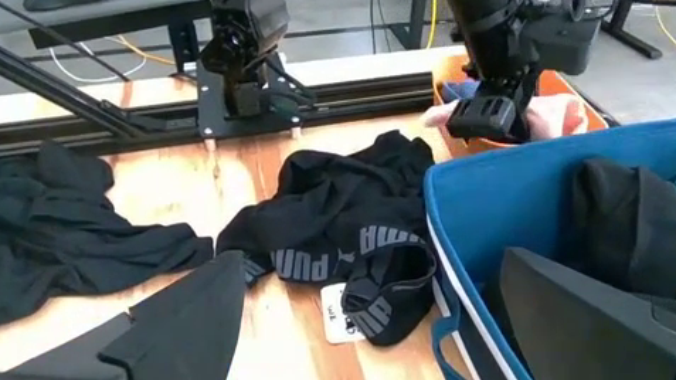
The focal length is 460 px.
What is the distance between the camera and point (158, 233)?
0.439 m.

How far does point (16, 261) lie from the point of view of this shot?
0.394 m.

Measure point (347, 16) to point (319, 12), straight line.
0.192 m.

